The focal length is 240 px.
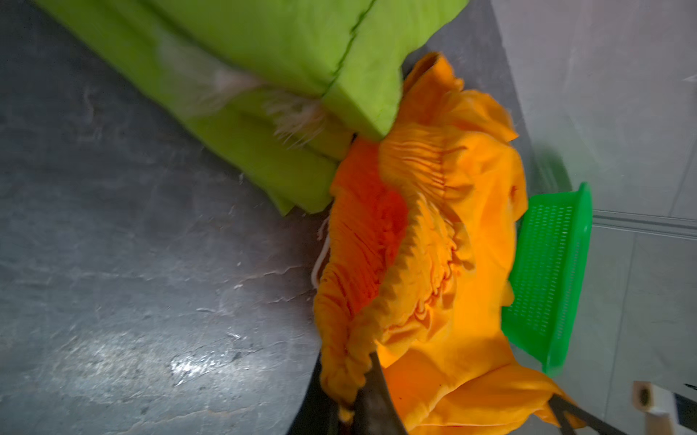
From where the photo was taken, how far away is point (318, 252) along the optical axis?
0.204 metres

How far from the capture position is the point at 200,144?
142mm

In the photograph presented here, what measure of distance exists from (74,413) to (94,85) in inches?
5.88

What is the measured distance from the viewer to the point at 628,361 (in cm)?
57.2

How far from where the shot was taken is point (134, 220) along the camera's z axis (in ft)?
0.416

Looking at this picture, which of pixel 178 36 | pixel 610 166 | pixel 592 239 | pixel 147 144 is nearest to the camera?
pixel 178 36

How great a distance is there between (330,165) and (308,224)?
0.162 feet

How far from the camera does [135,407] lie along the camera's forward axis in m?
0.136

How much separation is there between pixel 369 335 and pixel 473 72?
1.231 feet

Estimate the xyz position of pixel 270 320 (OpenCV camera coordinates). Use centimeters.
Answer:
(-5.8, 7.9, 18.3)

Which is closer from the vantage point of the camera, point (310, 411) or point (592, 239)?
point (310, 411)

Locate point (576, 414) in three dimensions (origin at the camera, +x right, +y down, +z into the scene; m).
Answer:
(0.279, 0.237, 0.299)

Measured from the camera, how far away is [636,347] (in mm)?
574

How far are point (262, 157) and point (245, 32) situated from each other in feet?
0.182

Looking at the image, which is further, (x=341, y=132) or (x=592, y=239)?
(x=592, y=239)

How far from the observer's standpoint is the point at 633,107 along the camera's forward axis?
415 mm

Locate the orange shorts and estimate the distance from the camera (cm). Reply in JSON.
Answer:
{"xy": [452, 264], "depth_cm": 16.2}

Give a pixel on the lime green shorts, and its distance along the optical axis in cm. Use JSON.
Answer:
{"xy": [264, 75], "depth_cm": 11.4}

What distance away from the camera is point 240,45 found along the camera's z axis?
0.104 m
